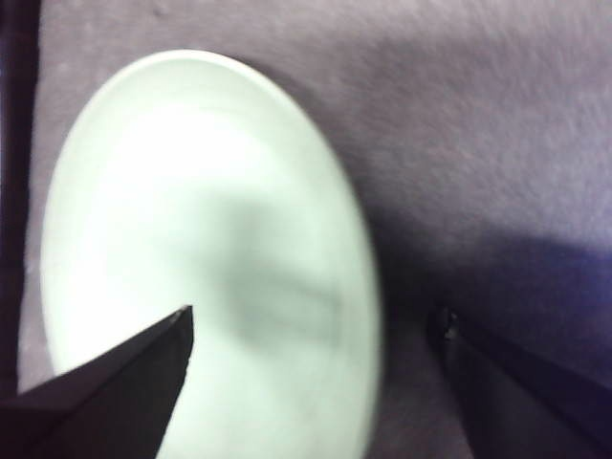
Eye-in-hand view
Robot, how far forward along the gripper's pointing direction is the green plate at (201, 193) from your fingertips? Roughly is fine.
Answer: about 7 cm
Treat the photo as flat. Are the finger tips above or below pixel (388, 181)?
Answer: below
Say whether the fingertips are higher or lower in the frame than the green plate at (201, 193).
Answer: lower
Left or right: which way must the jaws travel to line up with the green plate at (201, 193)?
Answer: left
